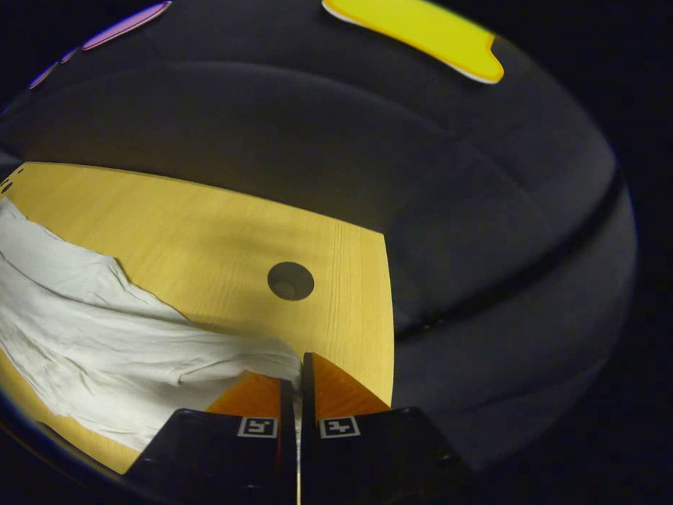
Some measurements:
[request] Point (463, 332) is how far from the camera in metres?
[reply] 0.345 metres
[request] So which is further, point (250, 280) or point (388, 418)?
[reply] point (250, 280)
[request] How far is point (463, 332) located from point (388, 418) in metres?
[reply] 0.369 metres
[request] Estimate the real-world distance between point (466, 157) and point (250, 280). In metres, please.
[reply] 0.270 metres
